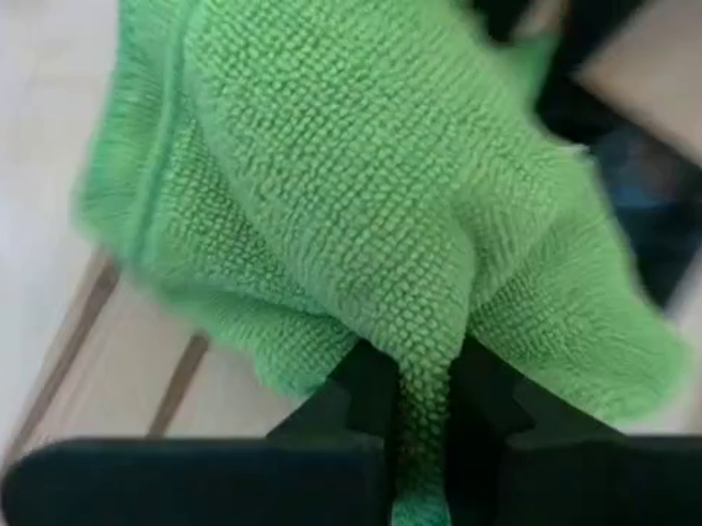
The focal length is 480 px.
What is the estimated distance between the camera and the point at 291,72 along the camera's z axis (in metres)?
0.08

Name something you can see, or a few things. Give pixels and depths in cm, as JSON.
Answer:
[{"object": "slab", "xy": [657, 206], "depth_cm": 14.7}, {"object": "cloth", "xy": [344, 176], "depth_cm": 7.8}]

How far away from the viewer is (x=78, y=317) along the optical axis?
0.452 ft

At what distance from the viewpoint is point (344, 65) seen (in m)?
0.08

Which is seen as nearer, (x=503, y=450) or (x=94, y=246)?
(x=503, y=450)

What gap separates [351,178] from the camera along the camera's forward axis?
7.8cm

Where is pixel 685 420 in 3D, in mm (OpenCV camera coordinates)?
(103, 48, 140)

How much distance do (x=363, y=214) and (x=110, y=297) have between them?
0.10 m

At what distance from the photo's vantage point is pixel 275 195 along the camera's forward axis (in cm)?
8.2

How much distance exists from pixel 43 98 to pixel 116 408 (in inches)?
3.75

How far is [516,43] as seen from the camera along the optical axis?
14.8 centimetres

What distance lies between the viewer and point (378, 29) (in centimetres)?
7.8

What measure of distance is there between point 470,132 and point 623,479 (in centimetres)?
5.9

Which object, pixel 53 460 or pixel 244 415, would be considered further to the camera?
pixel 244 415

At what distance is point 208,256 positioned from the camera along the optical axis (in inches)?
3.58

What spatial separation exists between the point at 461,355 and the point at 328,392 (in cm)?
2.6

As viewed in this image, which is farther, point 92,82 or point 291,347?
point 92,82

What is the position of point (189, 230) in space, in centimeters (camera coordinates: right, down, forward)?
(-3.0, -0.6, 9.0)
